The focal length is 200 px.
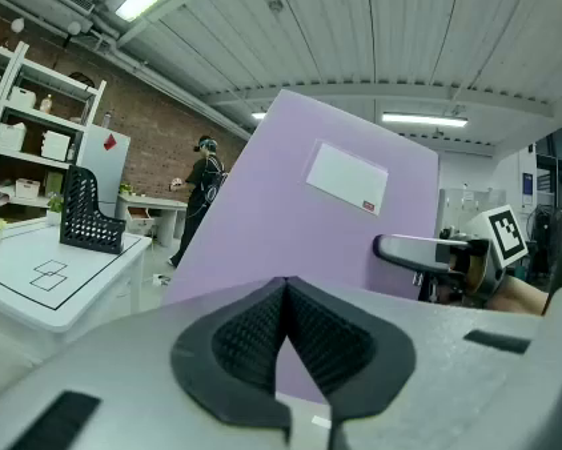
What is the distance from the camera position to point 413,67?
165.4 cm

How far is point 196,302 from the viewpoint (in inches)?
3.87

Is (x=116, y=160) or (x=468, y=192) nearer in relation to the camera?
(x=116, y=160)

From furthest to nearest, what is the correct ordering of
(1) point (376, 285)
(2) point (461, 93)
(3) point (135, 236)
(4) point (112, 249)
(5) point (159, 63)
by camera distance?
1. (5) point (159, 63)
2. (2) point (461, 93)
3. (3) point (135, 236)
4. (4) point (112, 249)
5. (1) point (376, 285)

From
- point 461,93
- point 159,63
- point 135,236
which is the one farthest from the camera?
point 159,63

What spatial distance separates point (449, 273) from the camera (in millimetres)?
183

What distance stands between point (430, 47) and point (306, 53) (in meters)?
1.451

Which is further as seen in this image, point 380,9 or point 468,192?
point 468,192

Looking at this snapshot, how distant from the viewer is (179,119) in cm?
320.7

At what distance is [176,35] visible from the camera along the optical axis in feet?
5.541

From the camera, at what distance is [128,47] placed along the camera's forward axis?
1855mm

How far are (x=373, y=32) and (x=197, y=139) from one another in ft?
11.939

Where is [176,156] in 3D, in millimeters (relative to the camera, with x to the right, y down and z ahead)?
(-2015, -1242, 3428)

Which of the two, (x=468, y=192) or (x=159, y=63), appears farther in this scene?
(x=468, y=192)

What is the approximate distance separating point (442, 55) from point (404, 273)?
266.2 cm

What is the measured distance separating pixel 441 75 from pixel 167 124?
4.320m

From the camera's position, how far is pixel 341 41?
5.155 feet

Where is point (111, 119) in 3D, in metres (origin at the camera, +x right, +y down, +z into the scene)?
(-2.543, -1.424, 2.167)

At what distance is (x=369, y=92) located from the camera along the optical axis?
221.9cm

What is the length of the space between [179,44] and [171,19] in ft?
1.645

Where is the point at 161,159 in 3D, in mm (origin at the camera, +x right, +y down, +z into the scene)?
(-2168, -1109, 3180)

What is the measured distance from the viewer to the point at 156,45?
1.887 metres

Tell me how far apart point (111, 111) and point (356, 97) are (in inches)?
143.09
